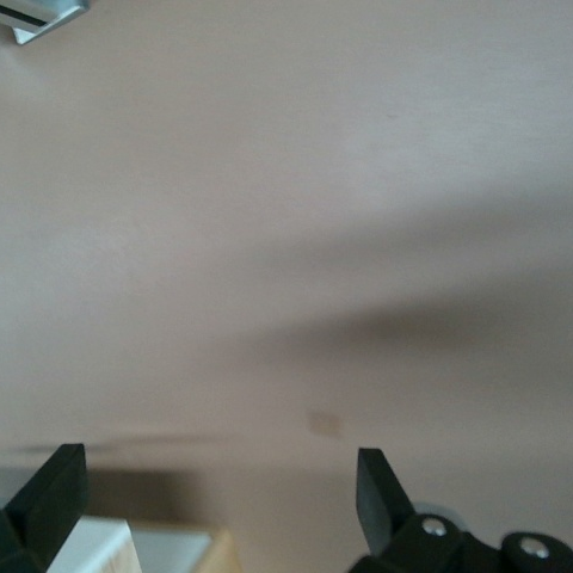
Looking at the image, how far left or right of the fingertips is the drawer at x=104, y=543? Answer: 10.8 cm left
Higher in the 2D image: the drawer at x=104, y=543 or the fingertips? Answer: The fingertips
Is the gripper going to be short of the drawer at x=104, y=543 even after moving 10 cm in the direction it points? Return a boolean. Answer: True
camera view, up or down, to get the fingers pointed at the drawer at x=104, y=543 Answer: Down
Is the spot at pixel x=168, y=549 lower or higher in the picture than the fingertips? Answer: Lower
